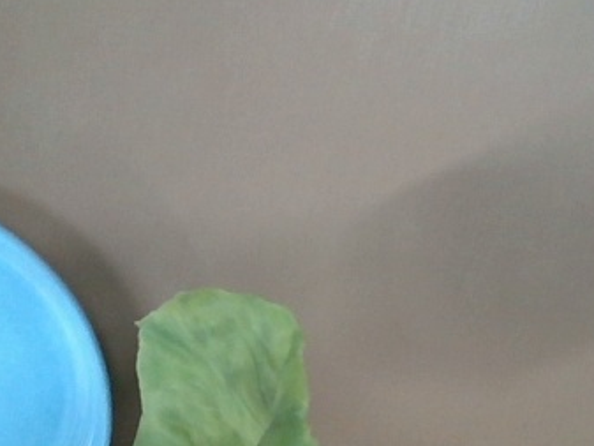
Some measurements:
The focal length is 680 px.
1. Where along the depth axis is the lettuce at pixel (219, 434), counting from the camera, in cm?
14.6 cm
2. What's the depth to the point at (557, 291), in cm?
31.6 cm
3. Find the distance between the point at (92, 358) and the camera. I need it in cm.
30.1 cm
